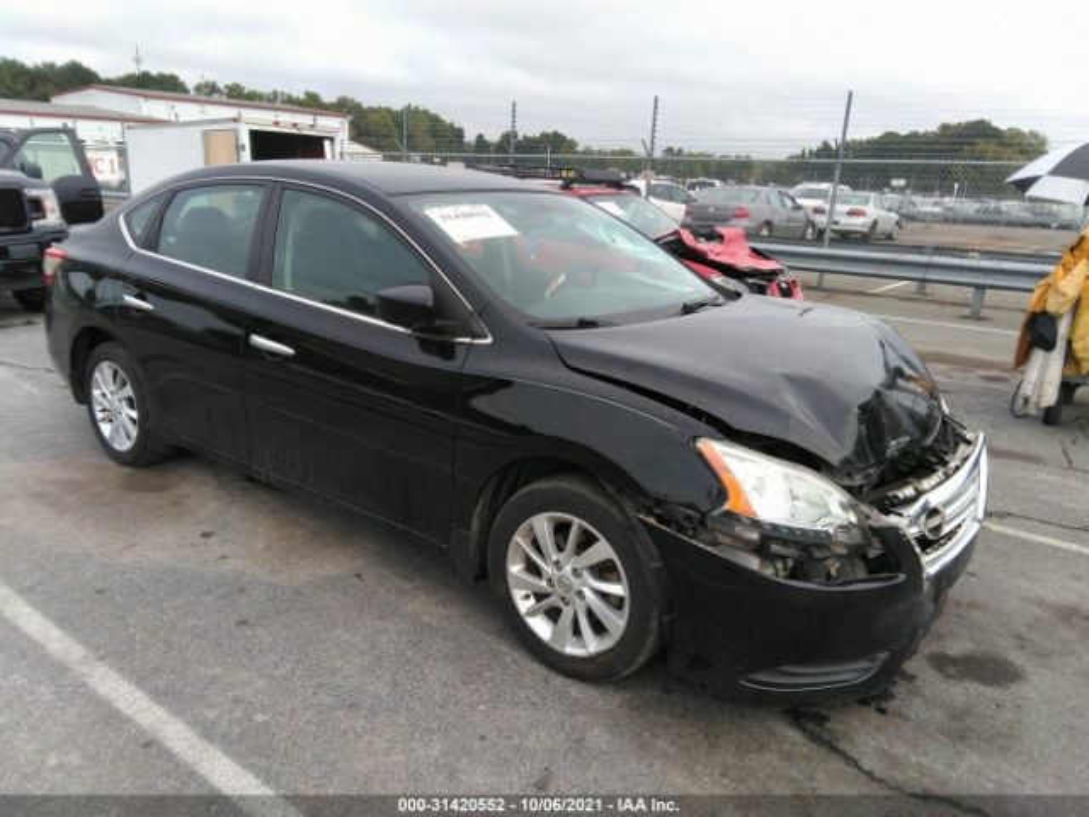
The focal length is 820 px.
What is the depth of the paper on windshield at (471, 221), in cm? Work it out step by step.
Edges: (423, 211), (518, 234)
Actual size ≈ 39.0 cm
Apparent size = √((518 - 423)² + (234 - 211)²) = 98 px
Distance from the camera = focal length · actual size / apparent size = 820 · 39.0 / 98 = 326.3 cm
